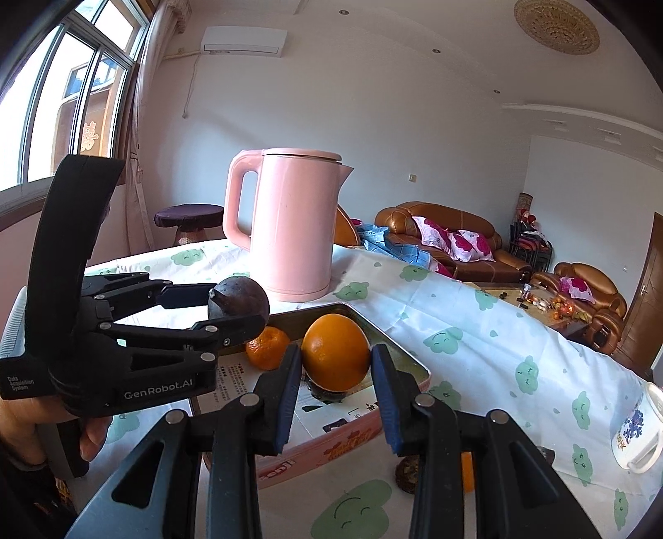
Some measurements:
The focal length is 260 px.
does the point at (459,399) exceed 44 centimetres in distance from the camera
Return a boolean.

false

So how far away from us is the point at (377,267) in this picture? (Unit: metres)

Approximately 0.454 metres.

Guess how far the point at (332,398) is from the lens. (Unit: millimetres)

224 millimetres, roughly.

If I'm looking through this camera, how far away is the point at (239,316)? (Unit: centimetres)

15.3 centimetres, roughly.

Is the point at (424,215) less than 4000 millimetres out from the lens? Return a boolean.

true

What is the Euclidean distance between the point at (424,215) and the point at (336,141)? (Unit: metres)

Around 1.230 metres.

